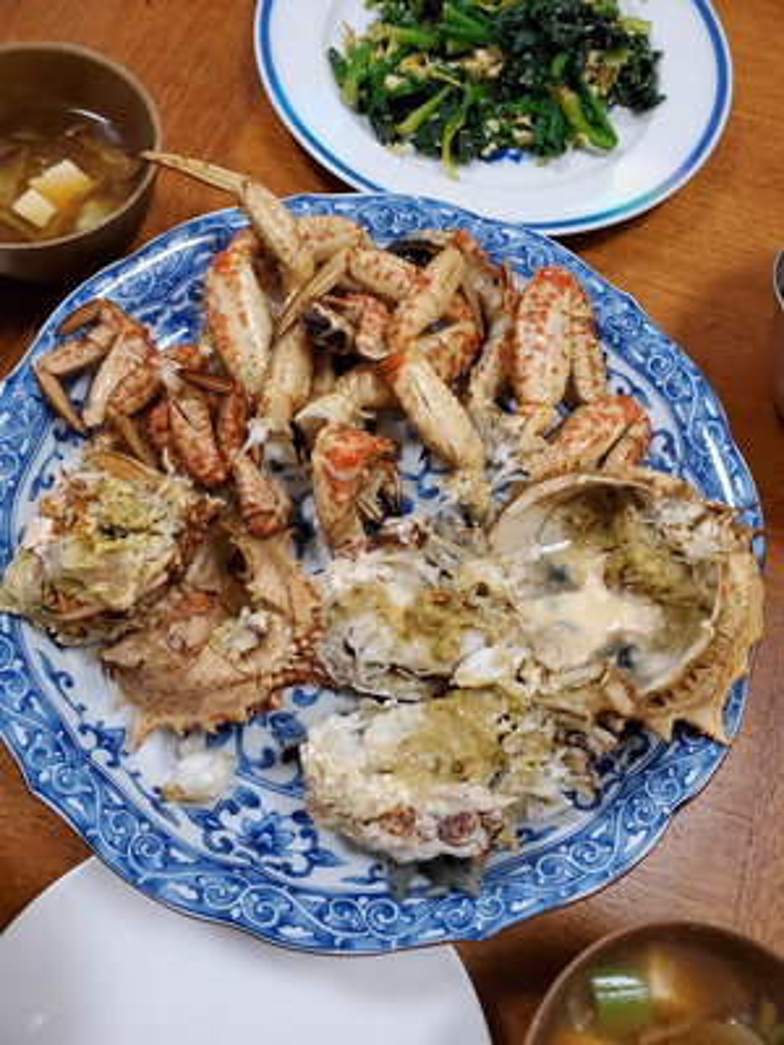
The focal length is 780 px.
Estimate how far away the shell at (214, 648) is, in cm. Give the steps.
Endpoints: (101, 661), (314, 589)
True size: about 8.5 cm
Size in pixels = sqrt((314 - 101)^2 + (661 - 589)^2) = 225 px
Depth = focal length * true size / size in pixels = 780 * 8.5 / 225 = 29.5 cm
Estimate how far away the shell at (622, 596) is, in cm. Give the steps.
Endpoints: (489, 552), (753, 552)
True size: about 10.5 cm
Size in pixels = 753 - 489 = 264 px
Depth = focal length * true size / size in pixels = 780 * 10.5 / 264 = 31.0 cm
